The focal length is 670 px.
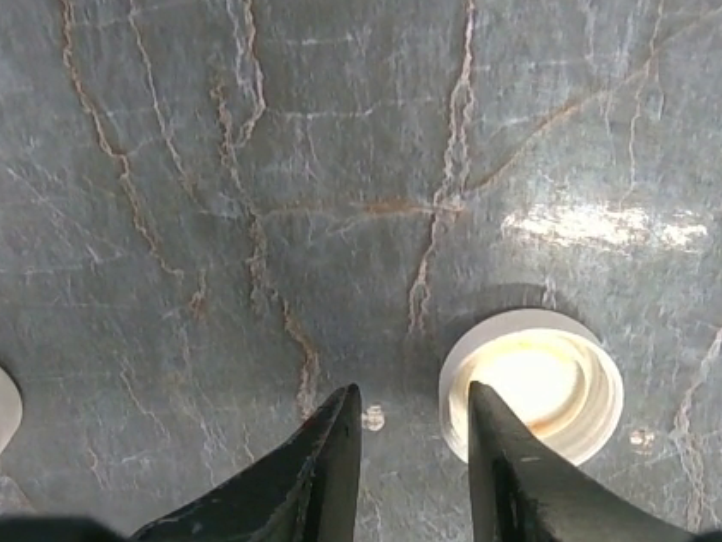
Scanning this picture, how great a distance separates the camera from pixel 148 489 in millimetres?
174

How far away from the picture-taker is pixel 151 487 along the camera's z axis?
0.174 m

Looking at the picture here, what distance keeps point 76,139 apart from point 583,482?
0.368 ft

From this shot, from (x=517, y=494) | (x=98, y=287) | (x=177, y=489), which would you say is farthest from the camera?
(x=177, y=489)

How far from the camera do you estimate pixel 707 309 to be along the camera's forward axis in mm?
145

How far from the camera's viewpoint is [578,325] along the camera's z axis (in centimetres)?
14.6

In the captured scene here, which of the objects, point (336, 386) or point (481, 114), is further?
point (336, 386)

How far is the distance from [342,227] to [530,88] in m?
0.046

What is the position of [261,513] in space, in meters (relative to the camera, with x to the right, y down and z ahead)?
(-0.012, 0.029, 0.081)

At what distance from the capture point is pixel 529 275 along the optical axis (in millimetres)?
144

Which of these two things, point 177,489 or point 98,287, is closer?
point 98,287

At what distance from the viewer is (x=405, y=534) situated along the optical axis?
17.7 centimetres

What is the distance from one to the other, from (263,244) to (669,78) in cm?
8.7

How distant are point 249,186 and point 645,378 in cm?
10.0

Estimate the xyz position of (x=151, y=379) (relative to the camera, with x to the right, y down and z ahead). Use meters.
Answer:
(-0.048, 0.026, 0.160)

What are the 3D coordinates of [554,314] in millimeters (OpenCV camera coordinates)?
(43, 10, 146)

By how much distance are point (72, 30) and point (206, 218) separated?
4.1cm

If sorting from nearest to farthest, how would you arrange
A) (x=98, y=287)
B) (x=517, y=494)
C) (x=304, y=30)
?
(x=517, y=494) → (x=304, y=30) → (x=98, y=287)

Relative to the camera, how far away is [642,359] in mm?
152

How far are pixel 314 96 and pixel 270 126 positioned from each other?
0.010 m

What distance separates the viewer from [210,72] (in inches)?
5.13

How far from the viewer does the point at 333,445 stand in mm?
109
